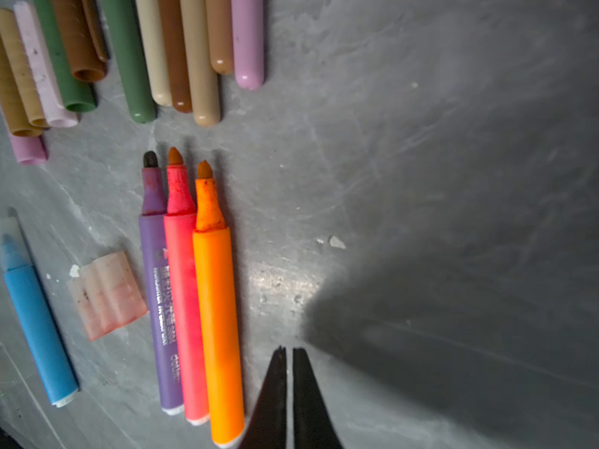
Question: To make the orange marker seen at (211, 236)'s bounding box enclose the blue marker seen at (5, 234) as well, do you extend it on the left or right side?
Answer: Left.

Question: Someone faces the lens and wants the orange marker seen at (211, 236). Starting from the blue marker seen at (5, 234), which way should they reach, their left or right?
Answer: Left.

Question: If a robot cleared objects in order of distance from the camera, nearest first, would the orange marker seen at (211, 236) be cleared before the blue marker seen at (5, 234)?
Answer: Yes.

